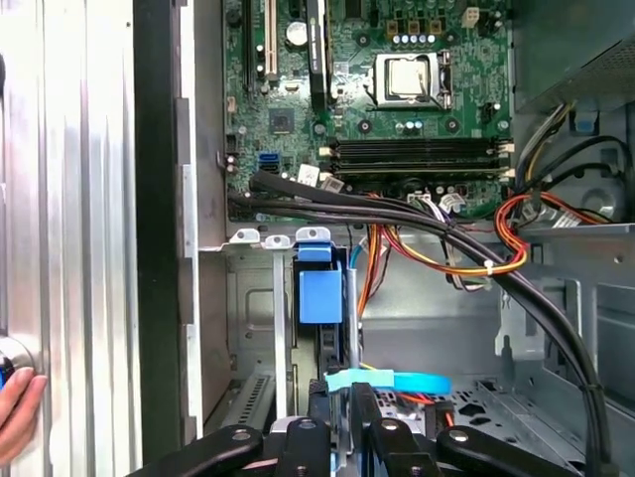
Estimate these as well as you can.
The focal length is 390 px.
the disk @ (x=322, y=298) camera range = 196 mm.
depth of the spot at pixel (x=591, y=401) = 213 mm.
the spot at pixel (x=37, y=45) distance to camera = 357 mm.
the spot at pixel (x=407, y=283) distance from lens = 352 mm.
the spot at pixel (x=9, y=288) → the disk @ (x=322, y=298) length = 329 mm.
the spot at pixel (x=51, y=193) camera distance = 356 mm.
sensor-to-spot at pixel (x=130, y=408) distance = 361 mm.
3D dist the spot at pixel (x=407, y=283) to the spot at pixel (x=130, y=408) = 280 mm.
